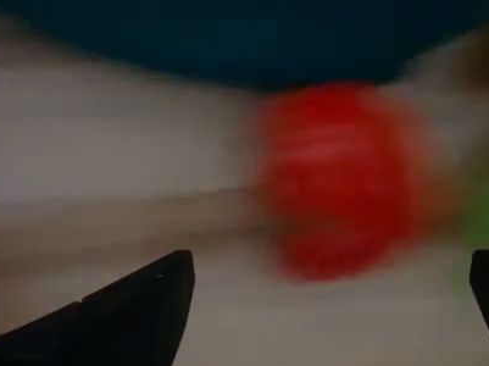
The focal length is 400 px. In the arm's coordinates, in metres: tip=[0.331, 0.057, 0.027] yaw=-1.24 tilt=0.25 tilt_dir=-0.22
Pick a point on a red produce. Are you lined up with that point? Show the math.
Red produce: pixel (340, 181)
Spot straight below the gripper: (313, 241)
Gap right in the image ≈ 0.001 m
Gap up in the image ≈ 0.025 m
Image right, in the arm's axes = (cos(yaw), sin(yaw)) = (cos(-1.24), sin(-1.24)) = (0.325, -0.946)
Image up, in the arm's axes = (-sin(yaw), cos(yaw)) = (0.946, 0.325)
Move = gap right × image right + gap up × image up = 0.001 × (0.325, -0.946) + 0.025 × (0.946, 0.325) = (0.024, 0.007) m
Target = tip + move = (0.331, 0.057) + (0.024, 0.007) = (0.355, 0.064) m
Distance to move = √(0.024² + 0.007²) = 0.025 m
Lined up (within 0.02 m)? 0.025 ≥ 0.02, so no
